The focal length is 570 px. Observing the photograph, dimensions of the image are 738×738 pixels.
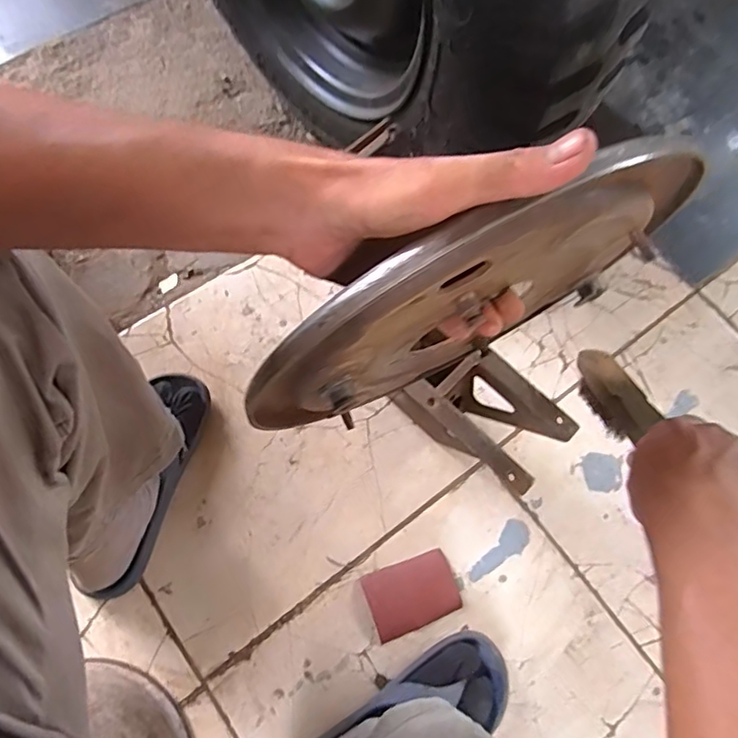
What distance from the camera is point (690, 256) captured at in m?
0.821

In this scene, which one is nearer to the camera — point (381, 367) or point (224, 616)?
point (381, 367)

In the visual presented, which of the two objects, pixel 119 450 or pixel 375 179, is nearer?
pixel 375 179

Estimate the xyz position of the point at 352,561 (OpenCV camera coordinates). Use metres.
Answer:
(-0.019, 0.223, 0.663)

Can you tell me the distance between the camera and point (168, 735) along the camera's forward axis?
1.848 feet

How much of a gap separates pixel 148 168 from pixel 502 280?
187 millimetres

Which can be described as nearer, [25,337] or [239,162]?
[239,162]

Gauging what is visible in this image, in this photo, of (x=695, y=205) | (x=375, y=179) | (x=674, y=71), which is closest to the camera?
(x=375, y=179)

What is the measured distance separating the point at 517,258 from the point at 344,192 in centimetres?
9.8

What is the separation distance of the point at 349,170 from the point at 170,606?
22.47 inches

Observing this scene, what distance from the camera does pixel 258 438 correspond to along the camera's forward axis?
702 mm

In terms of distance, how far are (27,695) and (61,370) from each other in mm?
202

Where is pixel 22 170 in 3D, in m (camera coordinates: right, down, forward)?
(-0.134, -0.077, 0.222)

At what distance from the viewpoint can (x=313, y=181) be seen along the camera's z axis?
0.773ft

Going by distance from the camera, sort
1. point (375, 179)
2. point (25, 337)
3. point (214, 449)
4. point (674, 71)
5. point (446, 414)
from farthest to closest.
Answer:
point (674, 71) > point (214, 449) > point (446, 414) > point (25, 337) > point (375, 179)

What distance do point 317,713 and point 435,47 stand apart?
0.666 metres

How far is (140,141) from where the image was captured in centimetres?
22.9

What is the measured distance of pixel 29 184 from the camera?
22.5 cm

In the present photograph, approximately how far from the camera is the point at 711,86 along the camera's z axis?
0.941 m

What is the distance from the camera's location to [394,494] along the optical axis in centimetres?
69.3

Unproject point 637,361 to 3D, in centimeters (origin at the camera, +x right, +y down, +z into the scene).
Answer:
(36.0, -1.0, 76.8)

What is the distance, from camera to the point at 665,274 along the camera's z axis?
2.671 feet

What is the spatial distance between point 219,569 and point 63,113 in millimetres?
542
